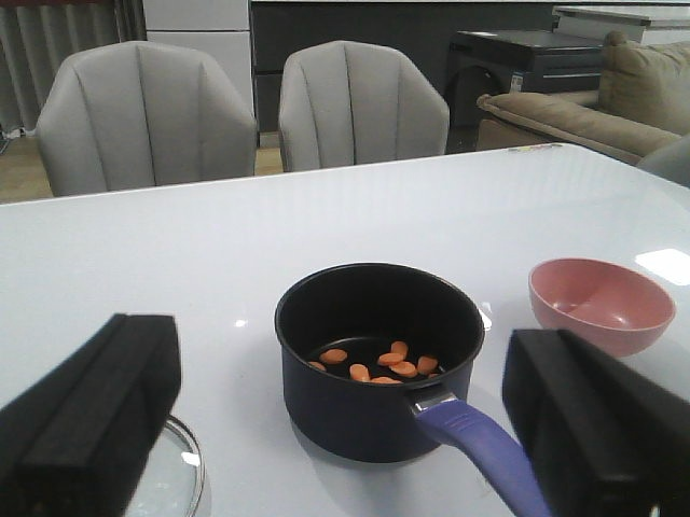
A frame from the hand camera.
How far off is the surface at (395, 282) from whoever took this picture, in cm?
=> 50.9 centimetres
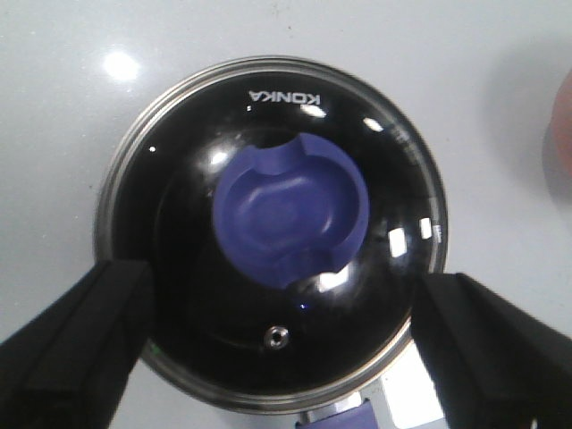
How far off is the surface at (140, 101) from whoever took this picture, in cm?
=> 31.1 centimetres
